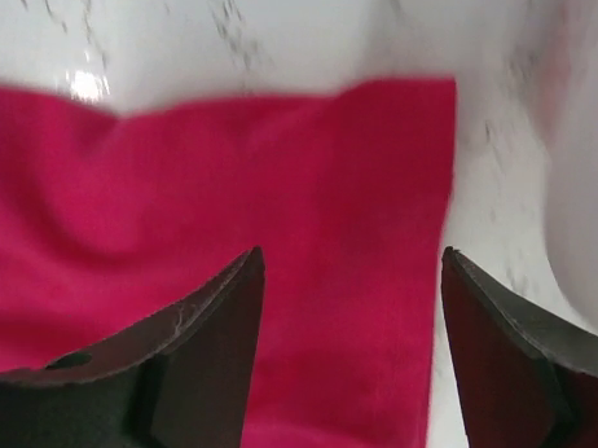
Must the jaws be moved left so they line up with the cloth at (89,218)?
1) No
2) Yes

2) Yes

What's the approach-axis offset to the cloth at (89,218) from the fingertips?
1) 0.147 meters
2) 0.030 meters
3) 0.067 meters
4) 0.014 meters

2) 0.030 meters

